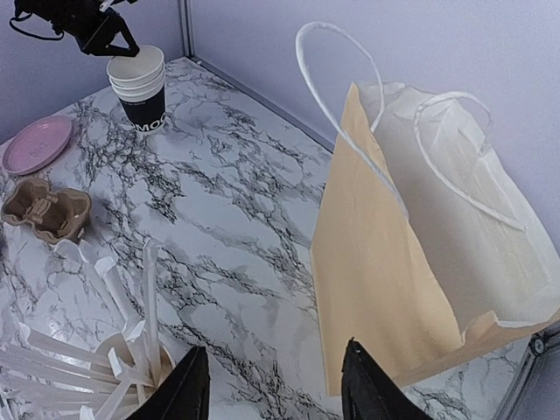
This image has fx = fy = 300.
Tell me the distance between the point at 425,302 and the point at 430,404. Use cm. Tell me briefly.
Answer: About 30.6 cm apart.
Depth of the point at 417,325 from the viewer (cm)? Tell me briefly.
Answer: Roughly 13.1 cm.
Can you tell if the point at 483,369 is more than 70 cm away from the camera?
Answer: No
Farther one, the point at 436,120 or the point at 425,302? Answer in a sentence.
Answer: The point at 436,120, it's more distant.
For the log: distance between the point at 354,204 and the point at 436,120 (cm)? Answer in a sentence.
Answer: The distance is about 12.0 cm.
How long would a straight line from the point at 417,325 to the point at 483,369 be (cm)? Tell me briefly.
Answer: Roughly 35.2 cm in a straight line.
